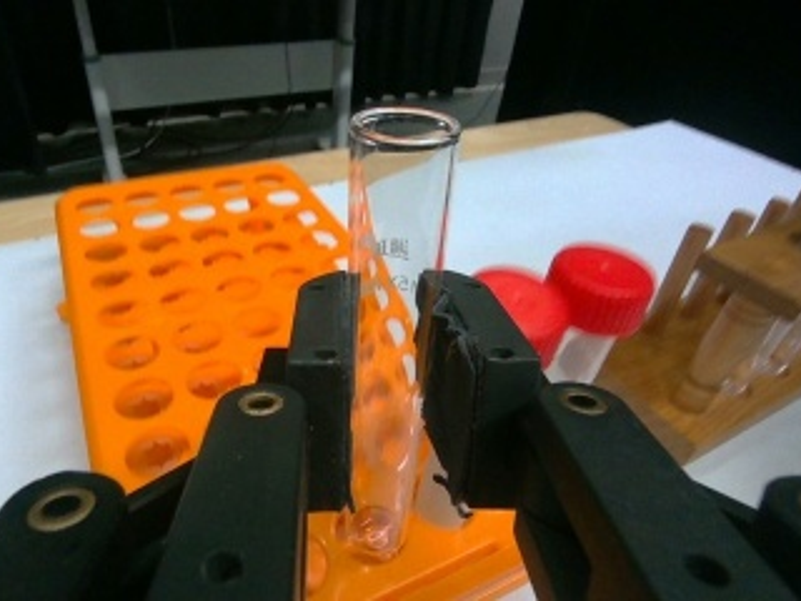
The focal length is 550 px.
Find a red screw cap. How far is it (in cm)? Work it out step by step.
Pixel: (604, 281)
Endpoints: (548, 272), (647, 306)
Span in the image = sqrt((647 - 548)^2 + (306 - 272)^2) = 105 px
Physical span: about 2.0 cm
Depth = focal length * physical span / span in the image = 550 * 2.0 / 105 = 10.5 cm
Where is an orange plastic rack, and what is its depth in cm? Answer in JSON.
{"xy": [196, 246], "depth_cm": 24.1}
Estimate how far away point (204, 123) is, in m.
2.11
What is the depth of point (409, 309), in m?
0.08
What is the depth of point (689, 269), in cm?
23.9
